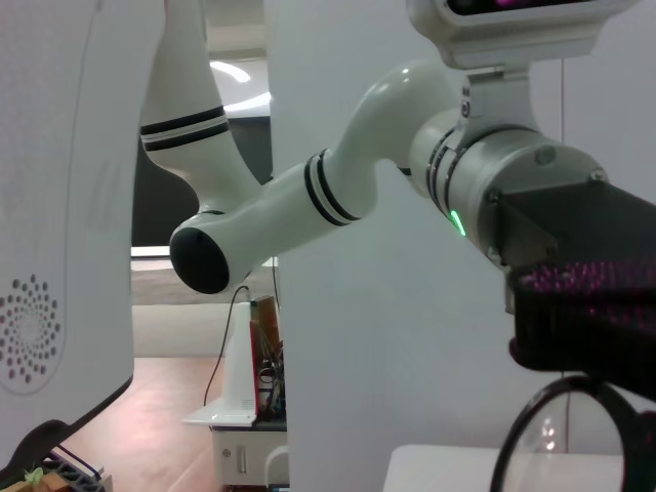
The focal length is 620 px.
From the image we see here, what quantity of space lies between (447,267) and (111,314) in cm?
56.7

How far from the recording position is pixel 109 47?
0.312 meters

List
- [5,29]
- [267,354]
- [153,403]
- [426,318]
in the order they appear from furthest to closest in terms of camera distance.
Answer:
[153,403] > [267,354] > [426,318] > [5,29]

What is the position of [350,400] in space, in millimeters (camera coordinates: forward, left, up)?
(873, -21, -213)

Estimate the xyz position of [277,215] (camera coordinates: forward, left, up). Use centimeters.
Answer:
(51.4, 4.8, 2.7)

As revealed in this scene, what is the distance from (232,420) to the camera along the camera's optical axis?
6.091ft

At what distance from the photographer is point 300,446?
0.899m

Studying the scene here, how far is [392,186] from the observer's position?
80.7 cm

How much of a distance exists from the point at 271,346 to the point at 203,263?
54.17 inches

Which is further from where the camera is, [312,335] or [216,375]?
[216,375]

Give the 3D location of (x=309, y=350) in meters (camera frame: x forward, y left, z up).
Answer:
(0.871, 0.037, -0.142)

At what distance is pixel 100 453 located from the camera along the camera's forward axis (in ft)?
7.301

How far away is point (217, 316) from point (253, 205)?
2910mm

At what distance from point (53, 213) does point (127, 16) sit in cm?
13.0

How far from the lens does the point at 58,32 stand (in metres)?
0.267

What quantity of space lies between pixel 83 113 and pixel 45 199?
5.2 centimetres

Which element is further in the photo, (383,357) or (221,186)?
(383,357)

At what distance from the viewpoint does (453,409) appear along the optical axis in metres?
0.848

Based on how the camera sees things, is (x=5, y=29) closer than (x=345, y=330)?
Yes

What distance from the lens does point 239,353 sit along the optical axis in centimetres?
186.9

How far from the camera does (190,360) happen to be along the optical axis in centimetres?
318.4

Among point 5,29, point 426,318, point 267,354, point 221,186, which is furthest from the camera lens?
point 267,354

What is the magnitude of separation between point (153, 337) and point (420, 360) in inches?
107.46
